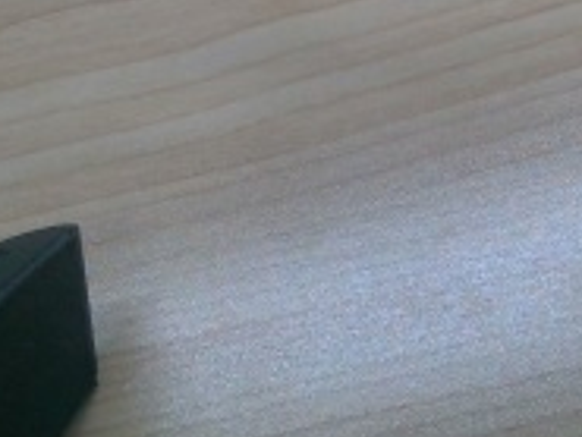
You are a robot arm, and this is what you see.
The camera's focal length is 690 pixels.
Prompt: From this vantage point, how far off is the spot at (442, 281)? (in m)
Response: Approximately 0.104 meters.

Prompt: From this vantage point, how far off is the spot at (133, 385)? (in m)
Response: Approximately 0.101 meters.

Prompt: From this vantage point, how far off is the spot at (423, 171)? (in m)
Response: Approximately 0.113 meters.

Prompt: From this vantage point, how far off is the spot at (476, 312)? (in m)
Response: Approximately 0.102 meters.

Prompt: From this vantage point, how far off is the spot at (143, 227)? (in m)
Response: Approximately 0.112 meters.

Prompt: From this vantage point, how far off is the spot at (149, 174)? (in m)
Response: Approximately 0.116 meters.

